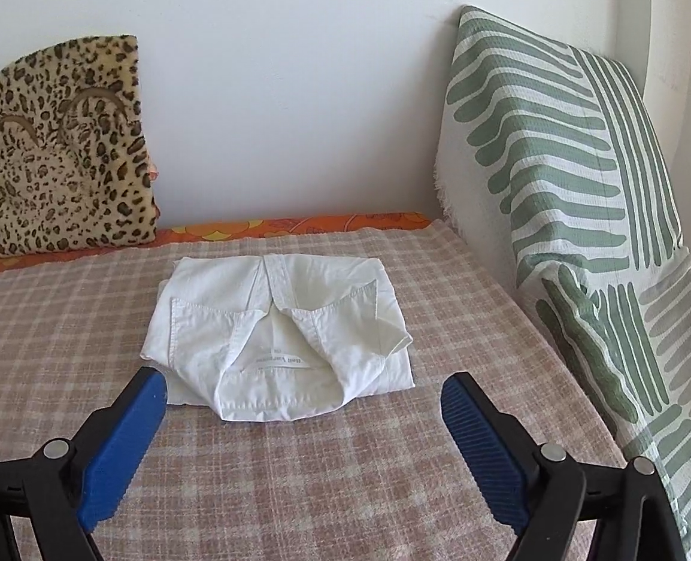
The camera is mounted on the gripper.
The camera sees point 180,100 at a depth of 51cm.
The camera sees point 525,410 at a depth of 34cm.
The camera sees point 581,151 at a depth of 52cm.
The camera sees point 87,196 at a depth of 48cm.
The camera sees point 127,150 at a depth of 47cm.
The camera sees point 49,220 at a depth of 48cm.
